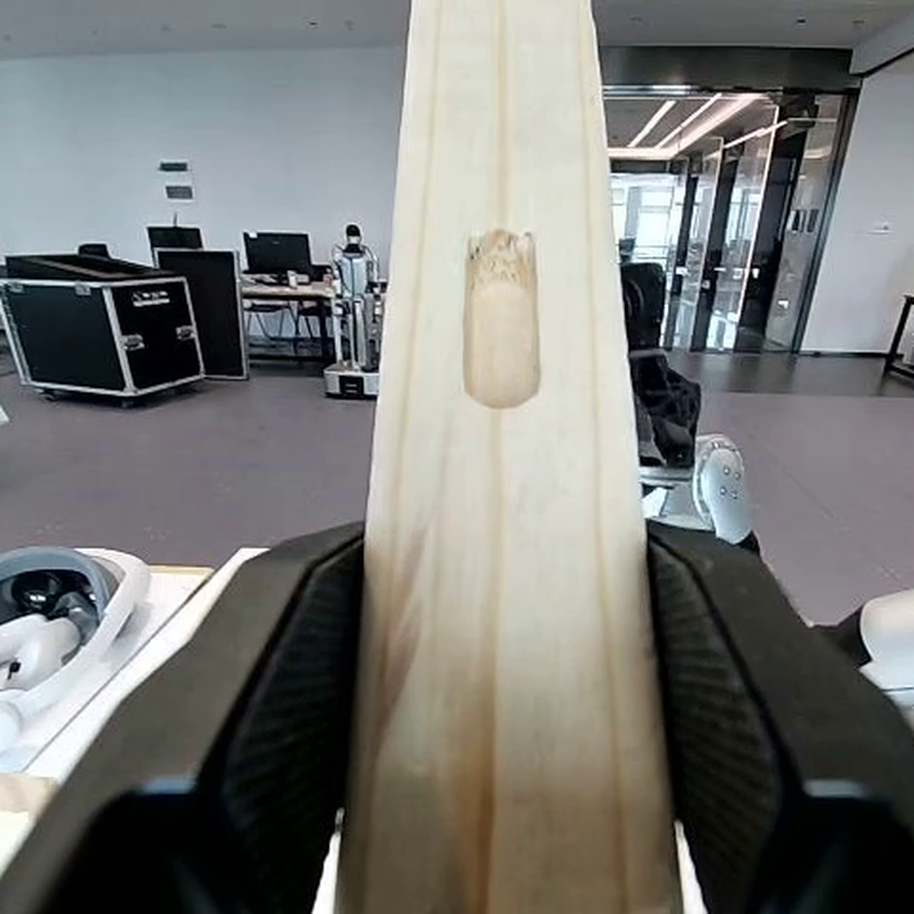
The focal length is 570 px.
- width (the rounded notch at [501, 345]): 1.2 cm.
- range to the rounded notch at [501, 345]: 8.8 cm.
